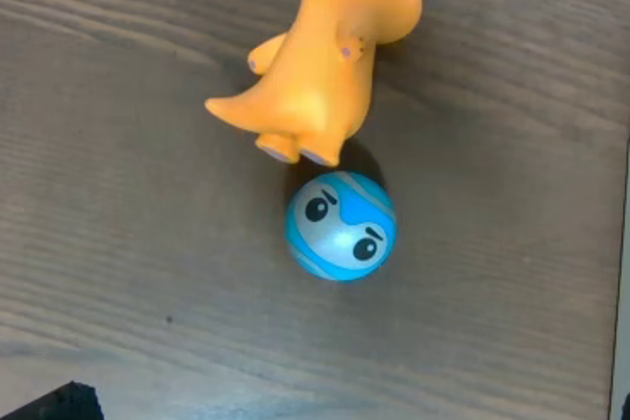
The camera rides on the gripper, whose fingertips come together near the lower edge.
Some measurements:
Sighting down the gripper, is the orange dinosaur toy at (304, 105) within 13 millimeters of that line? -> No
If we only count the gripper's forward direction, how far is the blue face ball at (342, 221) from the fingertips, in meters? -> 0.17 meters.
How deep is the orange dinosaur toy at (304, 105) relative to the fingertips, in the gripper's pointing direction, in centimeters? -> Approx. 21 centimeters.
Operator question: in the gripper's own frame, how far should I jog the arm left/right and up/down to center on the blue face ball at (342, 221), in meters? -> Left 0.01 meters; down 0.05 meters.
